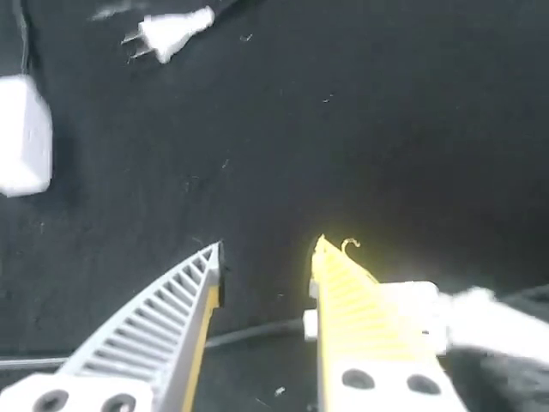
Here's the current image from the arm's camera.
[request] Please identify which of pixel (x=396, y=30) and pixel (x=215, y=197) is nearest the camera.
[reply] Pixel (x=215, y=197) is the nearer one.
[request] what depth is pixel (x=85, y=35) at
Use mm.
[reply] It's roughly 238 mm from the lens.
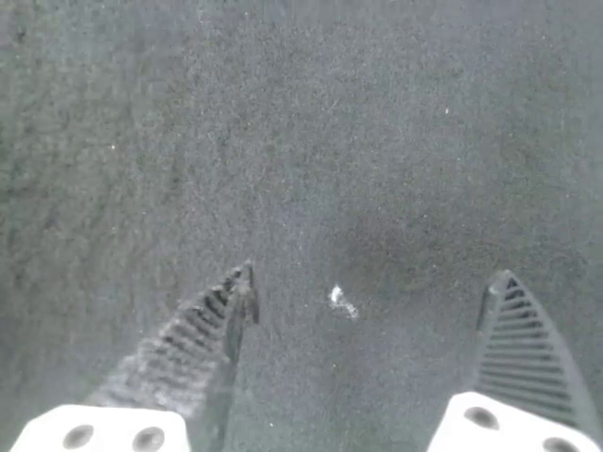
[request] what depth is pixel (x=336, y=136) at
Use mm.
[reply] It's roughly 179 mm from the lens.
